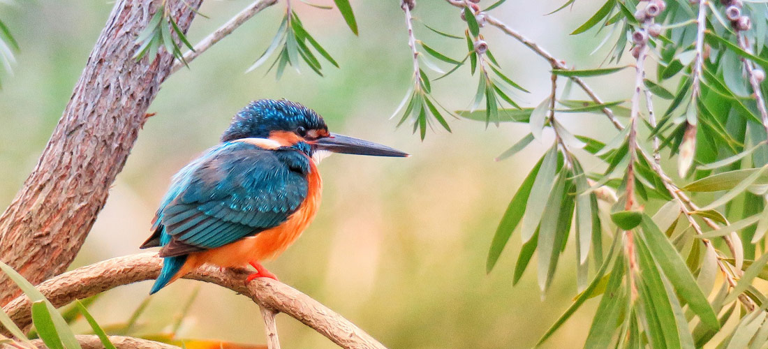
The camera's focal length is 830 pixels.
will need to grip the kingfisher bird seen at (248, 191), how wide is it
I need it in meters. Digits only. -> 0.060
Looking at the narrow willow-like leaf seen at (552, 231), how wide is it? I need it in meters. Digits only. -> 0.009
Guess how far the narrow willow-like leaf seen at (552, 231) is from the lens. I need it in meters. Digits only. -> 0.320
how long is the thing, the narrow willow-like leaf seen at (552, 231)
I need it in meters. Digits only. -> 0.048
